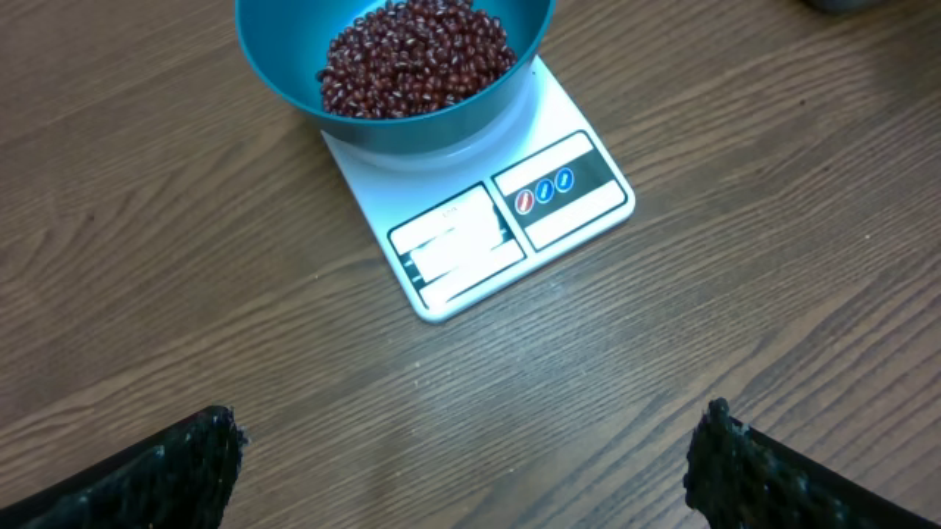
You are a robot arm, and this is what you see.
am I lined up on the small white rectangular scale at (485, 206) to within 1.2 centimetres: Nope.
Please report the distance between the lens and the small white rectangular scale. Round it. 29 centimetres.
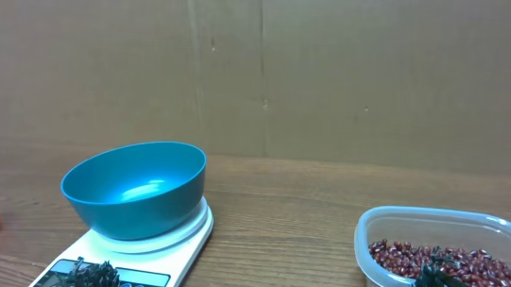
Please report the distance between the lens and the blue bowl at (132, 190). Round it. 44 centimetres.
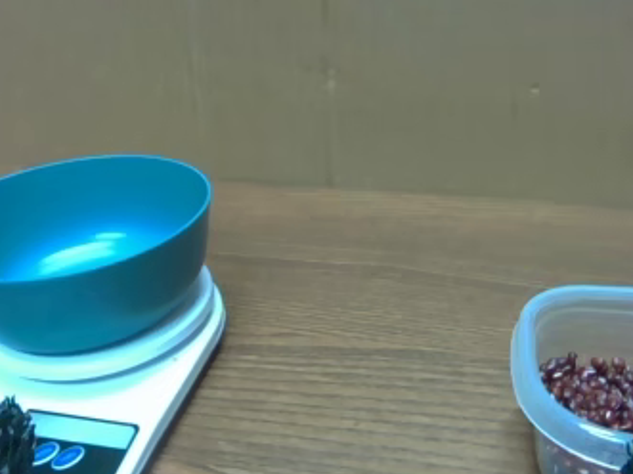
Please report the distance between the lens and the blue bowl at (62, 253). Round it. 44 centimetres.
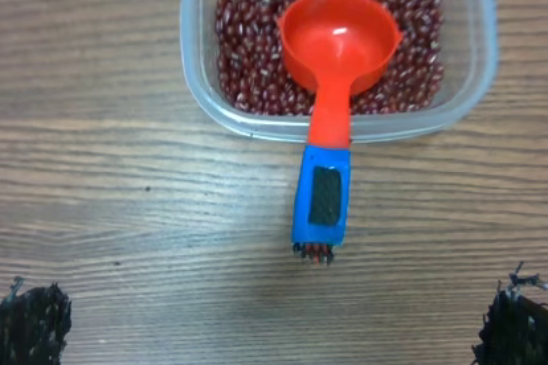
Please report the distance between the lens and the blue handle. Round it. 19 centimetres.
